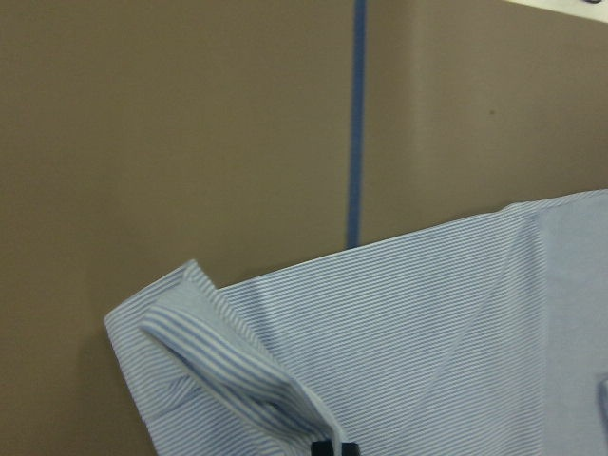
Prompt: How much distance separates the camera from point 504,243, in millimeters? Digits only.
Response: 345

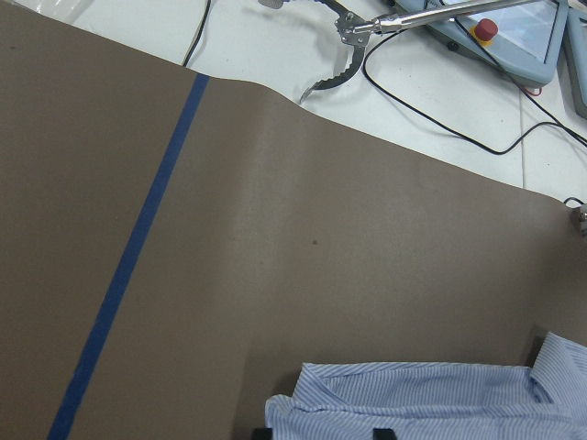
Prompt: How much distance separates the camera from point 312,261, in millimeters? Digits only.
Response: 314

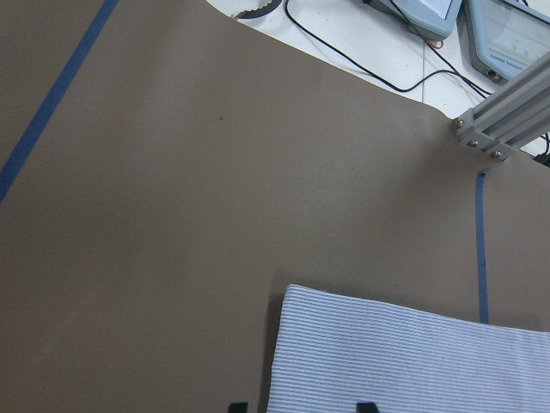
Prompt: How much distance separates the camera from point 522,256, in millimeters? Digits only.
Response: 410

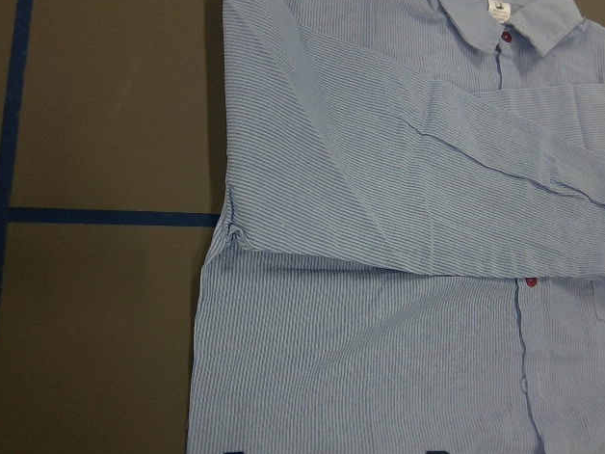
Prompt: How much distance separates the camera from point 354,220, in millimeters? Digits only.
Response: 339

